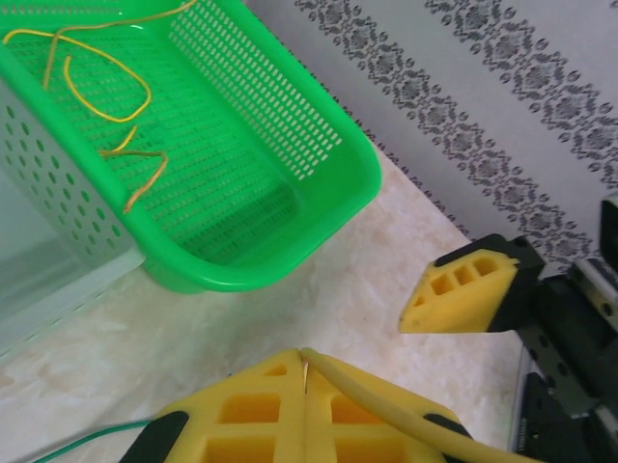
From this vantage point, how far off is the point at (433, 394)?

39 centimeters

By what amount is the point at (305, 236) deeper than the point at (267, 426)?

21 centimeters

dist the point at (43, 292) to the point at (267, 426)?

26 centimeters

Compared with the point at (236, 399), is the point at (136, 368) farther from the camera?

yes

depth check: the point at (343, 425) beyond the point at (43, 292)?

no

